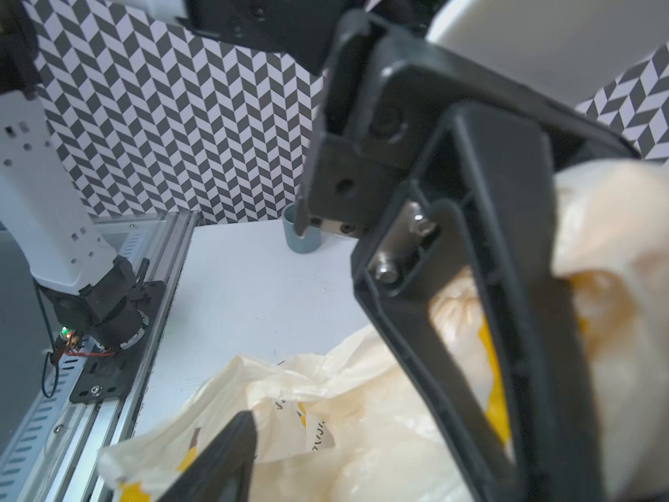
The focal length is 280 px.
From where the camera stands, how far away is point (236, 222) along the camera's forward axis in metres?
0.690

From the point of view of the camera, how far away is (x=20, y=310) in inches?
17.54

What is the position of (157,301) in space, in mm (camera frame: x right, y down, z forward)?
(-305, 81, 468)

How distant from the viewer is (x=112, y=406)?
0.355 m

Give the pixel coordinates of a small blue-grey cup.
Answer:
(303, 242)

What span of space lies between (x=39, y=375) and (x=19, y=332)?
3.78 inches

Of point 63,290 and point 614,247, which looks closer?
point 614,247

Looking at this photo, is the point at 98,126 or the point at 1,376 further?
the point at 98,126

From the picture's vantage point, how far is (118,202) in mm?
633

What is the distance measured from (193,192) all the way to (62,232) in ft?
1.213

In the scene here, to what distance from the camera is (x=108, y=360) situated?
0.389 m

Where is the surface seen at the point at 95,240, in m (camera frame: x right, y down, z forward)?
(-0.278, -0.011, 0.315)

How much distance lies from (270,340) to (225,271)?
17.2 cm

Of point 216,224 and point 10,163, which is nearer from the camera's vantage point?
point 10,163

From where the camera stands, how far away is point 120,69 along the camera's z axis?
47.8 cm

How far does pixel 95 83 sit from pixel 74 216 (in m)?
0.349

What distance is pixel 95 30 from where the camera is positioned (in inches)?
17.44

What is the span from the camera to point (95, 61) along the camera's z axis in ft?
1.535
